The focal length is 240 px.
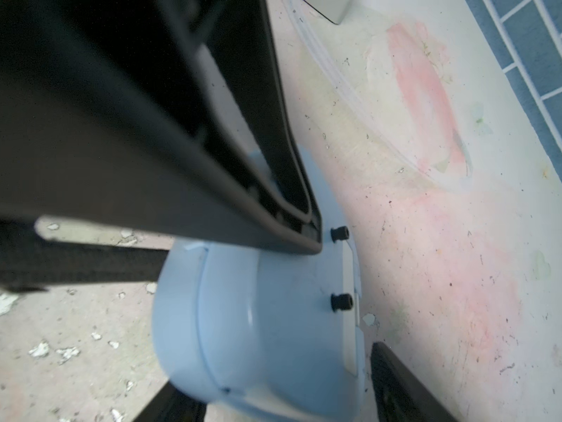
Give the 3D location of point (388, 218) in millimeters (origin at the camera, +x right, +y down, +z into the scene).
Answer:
(100, 7, 219)

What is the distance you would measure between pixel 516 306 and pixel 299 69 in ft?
1.13

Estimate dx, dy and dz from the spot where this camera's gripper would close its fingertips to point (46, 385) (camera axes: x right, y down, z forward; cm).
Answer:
(-11.7, 2.6, 2.2)

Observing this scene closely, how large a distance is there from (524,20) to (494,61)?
0.06 m

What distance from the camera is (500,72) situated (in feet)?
1.17

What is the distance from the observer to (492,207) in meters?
0.29

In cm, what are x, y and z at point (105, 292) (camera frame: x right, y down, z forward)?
(-9.6, 4.2, 13.0)

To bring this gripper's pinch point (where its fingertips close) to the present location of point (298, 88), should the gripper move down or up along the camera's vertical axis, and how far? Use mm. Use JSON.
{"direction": "up", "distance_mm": 151}

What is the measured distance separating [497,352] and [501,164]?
219 mm

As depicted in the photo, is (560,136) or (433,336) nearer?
(433,336)

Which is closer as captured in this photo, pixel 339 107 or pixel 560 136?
pixel 339 107

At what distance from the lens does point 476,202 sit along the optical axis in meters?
0.28

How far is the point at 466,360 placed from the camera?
0.735 feet

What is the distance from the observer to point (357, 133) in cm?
22.3

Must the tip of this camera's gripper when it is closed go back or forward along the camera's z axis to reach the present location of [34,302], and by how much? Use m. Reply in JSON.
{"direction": "forward", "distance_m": 0.026}

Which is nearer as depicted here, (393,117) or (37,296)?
(37,296)

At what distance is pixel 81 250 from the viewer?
6.1 cm

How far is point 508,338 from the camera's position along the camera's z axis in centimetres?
25.4

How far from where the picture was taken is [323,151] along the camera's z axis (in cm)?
20.4

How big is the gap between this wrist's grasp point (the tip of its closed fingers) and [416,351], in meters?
0.17

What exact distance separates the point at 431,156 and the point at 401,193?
6.7cm

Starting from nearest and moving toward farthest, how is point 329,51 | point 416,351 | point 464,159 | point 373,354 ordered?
point 373,354, point 416,351, point 329,51, point 464,159

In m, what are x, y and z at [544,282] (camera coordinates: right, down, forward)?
(0.344, 0.087, 0.301)

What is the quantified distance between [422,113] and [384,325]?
0.22 meters

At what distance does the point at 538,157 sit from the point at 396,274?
0.35 m

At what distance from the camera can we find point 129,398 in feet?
0.41

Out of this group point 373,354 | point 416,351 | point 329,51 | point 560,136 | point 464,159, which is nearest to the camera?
point 373,354
